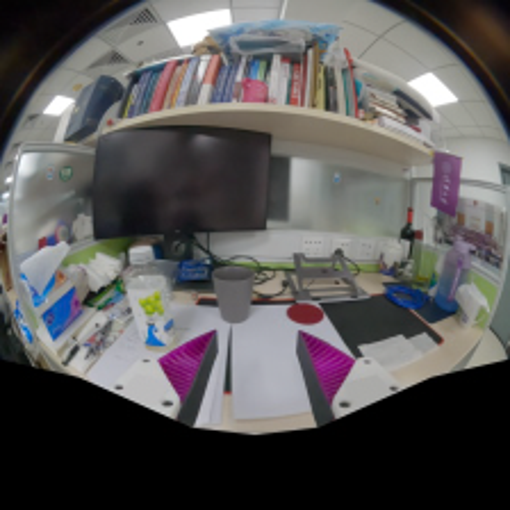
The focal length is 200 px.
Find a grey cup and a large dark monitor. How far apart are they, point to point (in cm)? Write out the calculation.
Grey cup: pixel (233, 285), depth ≈ 35.7 cm
Large dark monitor: pixel (155, 178), depth ≈ 47.4 cm
Gap in the image plane ≈ 35.7 cm
Depth gap = 47.4 - 35.7 = 11.7 cm
Total distance = √(gap in the image plane² + depth gap²) = √(35.7² + 11.7²) = 37.6 cm
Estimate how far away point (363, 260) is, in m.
0.72
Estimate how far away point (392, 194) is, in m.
0.68
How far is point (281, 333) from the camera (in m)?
0.36
